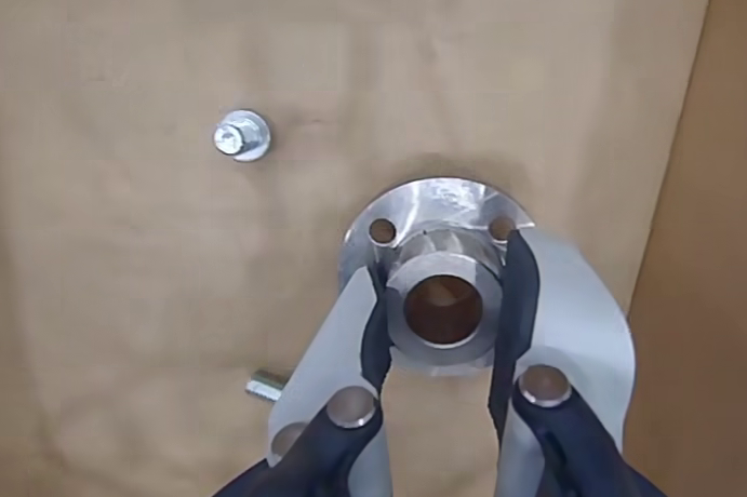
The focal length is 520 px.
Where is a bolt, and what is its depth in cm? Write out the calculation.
Location: (241, 136)
Endpoints: (213, 136), (270, 136)
Span in the image = 270 - 213 = 57 px
Physical span ~ 1.3 cm
Distance from the camera = focal length * physical span / span in the image = 520 * 1.3 / 57 = 11.9 cm
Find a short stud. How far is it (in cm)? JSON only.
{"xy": [263, 386], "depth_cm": 15.5}
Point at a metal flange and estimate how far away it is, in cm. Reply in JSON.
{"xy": [434, 205], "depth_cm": 13.8}
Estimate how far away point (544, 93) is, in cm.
14.3
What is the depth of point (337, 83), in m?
0.133
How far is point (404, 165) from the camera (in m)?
0.144
